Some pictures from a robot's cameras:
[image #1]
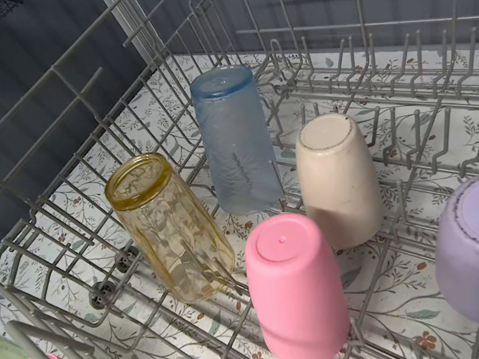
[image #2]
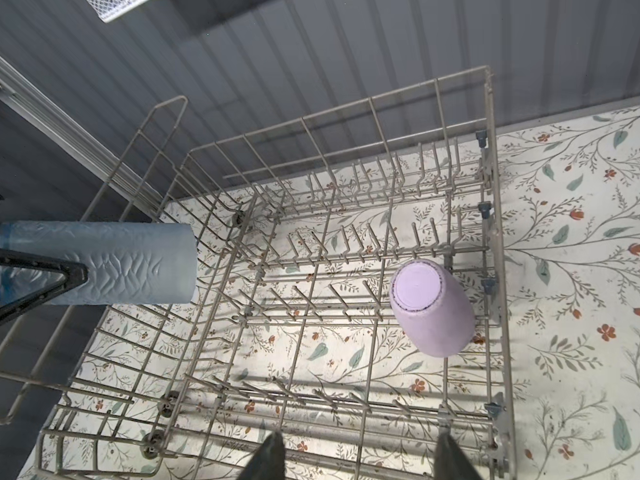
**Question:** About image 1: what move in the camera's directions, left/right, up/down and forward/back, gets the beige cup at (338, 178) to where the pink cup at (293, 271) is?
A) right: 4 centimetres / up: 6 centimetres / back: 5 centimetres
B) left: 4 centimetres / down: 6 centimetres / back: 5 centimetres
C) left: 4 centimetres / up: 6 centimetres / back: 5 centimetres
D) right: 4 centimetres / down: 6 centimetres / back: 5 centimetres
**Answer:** B

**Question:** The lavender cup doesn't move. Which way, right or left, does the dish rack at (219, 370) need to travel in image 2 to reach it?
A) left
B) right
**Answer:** B

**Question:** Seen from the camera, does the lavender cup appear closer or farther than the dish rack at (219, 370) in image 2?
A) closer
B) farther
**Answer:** A

